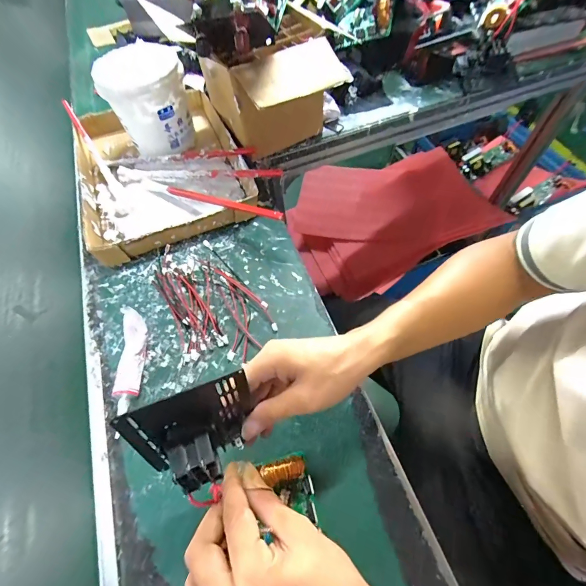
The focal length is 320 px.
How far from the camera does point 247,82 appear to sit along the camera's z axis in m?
0.396

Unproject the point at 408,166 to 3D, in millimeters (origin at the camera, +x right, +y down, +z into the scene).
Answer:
(368, -403, 1021)

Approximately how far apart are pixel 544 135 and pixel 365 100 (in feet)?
1.679

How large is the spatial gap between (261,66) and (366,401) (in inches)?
16.70

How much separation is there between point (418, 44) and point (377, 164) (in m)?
0.941

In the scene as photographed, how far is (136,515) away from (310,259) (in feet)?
2.649

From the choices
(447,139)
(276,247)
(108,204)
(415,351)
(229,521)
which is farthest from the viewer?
(447,139)

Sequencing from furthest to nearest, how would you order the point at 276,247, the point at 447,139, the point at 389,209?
the point at 447,139 > the point at 389,209 > the point at 276,247

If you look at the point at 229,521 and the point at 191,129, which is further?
the point at 191,129

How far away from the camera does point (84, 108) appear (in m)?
0.653

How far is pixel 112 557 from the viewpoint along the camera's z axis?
0.953 ft

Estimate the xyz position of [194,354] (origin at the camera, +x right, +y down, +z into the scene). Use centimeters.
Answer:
(-11.1, 6.9, 36.2)

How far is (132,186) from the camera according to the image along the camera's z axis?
50.7 centimetres

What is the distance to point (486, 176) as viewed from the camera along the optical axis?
1206mm

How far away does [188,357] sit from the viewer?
36.4 cm

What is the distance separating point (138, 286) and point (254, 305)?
0.524 ft

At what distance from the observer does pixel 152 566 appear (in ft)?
0.924

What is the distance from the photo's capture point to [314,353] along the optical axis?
26.0 cm

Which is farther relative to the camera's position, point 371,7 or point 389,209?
point 389,209

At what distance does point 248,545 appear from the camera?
0.654 feet

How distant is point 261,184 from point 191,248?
0.154 meters

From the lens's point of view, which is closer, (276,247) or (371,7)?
(276,247)

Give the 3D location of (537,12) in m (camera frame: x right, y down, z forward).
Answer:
(0.399, -0.458, 0.522)
